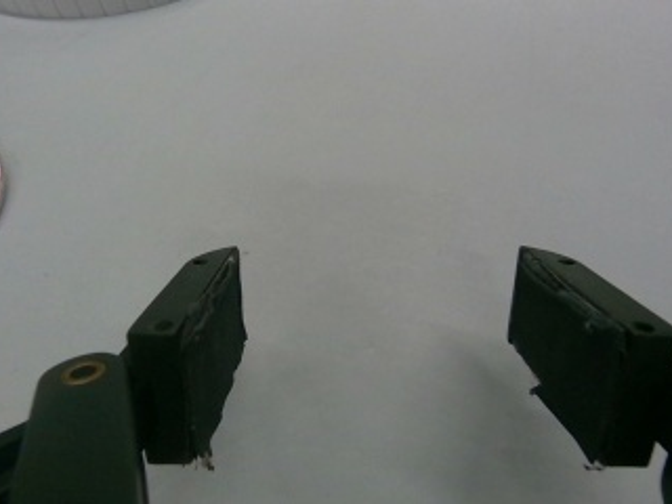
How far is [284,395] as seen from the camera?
0.370 ft

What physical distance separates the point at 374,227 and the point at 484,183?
0.042 m

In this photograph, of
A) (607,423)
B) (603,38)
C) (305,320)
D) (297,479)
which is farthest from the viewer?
(603,38)

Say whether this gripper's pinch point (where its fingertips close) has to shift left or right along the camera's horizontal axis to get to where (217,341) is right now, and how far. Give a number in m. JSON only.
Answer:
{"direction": "left", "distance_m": 0.029}

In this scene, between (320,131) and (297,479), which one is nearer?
(297,479)

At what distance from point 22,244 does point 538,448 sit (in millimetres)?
154

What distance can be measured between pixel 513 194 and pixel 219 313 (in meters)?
0.110

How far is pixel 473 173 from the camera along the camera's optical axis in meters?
0.155

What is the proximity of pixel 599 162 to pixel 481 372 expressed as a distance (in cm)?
9.3

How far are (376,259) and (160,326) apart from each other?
7.9cm

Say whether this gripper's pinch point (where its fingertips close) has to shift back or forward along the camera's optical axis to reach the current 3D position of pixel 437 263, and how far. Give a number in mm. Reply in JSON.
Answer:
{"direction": "forward", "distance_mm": 22}

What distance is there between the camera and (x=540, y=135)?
0.543ft

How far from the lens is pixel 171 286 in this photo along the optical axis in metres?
0.077

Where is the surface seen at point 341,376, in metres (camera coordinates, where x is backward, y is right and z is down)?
(-0.115, 0.001, 0.032)

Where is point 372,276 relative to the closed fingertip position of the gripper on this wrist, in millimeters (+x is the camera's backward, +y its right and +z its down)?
(-20, 1, 1)

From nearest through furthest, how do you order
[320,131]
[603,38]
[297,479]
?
[297,479] < [320,131] < [603,38]

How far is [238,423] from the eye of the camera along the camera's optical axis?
10.9cm

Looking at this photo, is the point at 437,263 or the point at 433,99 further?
the point at 433,99

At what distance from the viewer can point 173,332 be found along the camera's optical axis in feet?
0.209

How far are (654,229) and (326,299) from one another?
0.105 meters

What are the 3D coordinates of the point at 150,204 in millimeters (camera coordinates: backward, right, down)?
(-147, -60, -15)

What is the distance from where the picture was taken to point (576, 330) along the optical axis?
0.241ft

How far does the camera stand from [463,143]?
0.535 feet

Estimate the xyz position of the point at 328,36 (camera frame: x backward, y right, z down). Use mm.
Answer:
(-201, -3, -95)

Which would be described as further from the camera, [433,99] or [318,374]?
[433,99]

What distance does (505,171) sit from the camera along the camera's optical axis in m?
0.156

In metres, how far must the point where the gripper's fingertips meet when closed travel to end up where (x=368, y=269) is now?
0.021
